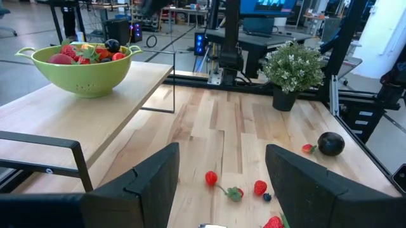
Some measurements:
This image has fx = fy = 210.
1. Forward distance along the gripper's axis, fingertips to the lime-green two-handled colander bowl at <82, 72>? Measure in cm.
20.1
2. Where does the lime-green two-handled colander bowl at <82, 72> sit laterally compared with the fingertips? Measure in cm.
left 18.8
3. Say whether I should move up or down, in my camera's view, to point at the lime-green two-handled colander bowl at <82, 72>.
up
